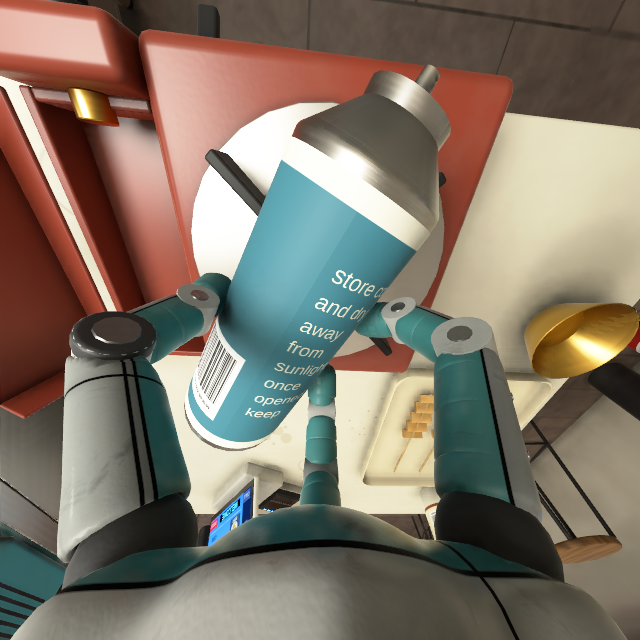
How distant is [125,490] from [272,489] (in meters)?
0.599

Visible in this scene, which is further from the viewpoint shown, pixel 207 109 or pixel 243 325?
pixel 207 109

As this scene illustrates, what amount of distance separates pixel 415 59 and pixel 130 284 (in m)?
1.021

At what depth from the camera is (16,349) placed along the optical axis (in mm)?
210

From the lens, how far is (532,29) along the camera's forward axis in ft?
2.231

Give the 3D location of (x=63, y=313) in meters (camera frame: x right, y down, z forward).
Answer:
(-0.264, -0.007, 0.236)

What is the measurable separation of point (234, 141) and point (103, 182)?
0.157 metres

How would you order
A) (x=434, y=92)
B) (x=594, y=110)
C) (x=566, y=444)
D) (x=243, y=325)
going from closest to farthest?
(x=243, y=325)
(x=434, y=92)
(x=594, y=110)
(x=566, y=444)

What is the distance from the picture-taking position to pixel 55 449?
0.461 m

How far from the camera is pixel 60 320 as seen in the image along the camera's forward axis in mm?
235

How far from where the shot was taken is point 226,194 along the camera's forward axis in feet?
0.573

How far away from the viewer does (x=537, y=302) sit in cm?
31.6

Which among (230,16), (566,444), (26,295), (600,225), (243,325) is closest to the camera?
(243,325)

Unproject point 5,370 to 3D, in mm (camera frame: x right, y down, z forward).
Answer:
(-284, 46, 207)

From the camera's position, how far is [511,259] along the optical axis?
283 mm

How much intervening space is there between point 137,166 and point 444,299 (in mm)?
369

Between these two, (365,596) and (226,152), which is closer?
(365,596)

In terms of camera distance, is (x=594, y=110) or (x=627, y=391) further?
(x=627, y=391)

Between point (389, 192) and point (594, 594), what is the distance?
304.1cm

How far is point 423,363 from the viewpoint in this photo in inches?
14.56

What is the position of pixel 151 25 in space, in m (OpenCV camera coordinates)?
(-0.484, -0.845, 0.656)

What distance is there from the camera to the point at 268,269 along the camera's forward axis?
3.33 inches

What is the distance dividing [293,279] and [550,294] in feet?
1.296
